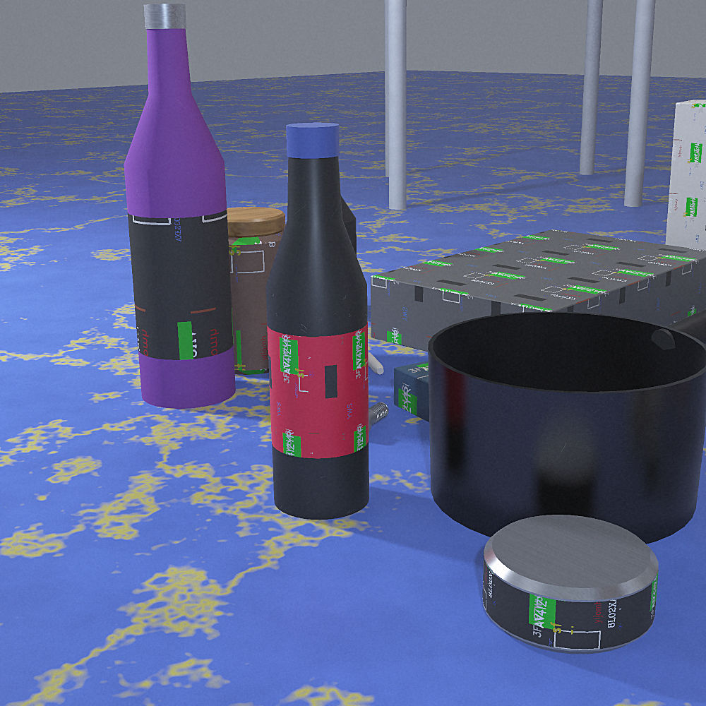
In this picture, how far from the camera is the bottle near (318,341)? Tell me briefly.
Somewhere near 0.607 m.
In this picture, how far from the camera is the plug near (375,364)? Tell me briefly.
Somewhere near 0.904 m.
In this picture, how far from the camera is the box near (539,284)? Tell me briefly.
Somewhere near 0.951 m.
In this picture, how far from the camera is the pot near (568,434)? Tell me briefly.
Somewhere near 0.576 m.
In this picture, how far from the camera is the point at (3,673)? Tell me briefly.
Somewhere near 0.492 m.
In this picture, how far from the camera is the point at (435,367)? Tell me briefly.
Somewhere near 0.629 m.
